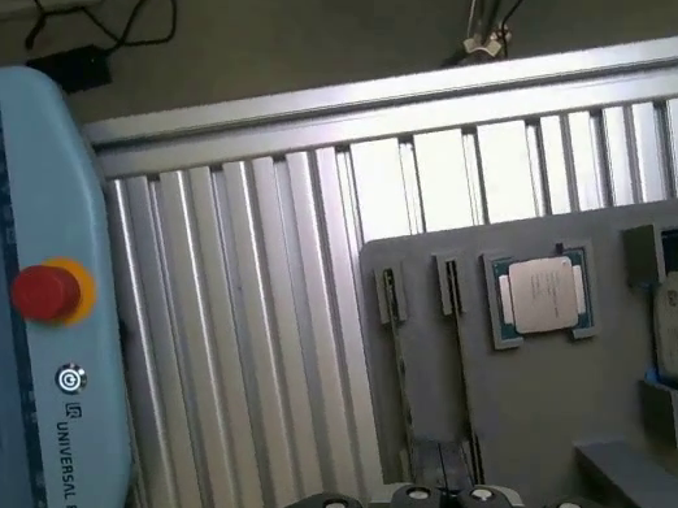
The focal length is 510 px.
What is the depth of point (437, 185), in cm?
31.9
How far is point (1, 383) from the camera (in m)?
0.290
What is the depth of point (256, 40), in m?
1.122
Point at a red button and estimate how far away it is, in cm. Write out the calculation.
Location: (44, 291)
Edge pixels: (46, 265), (46, 320)
Size in pixels = 320 - 265 = 55 px
Actual size: about 2.8 cm
Depth = focal length * actual size / size in pixels = 510 * 2.8 / 55 = 26.0 cm
